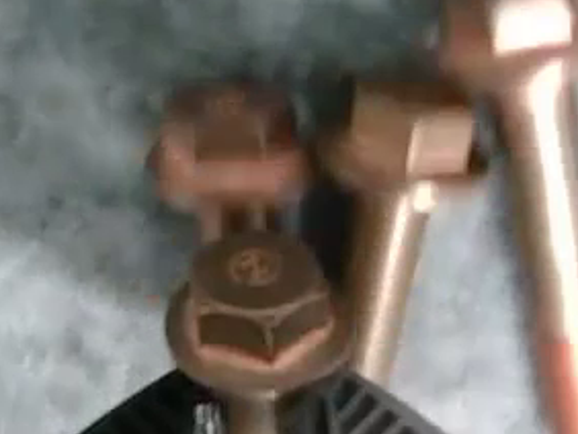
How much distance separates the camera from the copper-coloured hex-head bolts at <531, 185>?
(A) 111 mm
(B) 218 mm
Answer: (A) 111 mm
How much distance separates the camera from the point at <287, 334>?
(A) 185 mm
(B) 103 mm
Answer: (B) 103 mm
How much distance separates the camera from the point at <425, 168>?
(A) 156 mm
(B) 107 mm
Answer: (B) 107 mm
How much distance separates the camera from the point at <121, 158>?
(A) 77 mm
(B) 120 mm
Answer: (B) 120 mm
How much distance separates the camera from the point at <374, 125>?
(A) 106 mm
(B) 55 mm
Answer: (A) 106 mm
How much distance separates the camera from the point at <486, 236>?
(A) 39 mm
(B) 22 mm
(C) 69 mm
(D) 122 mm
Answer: (D) 122 mm
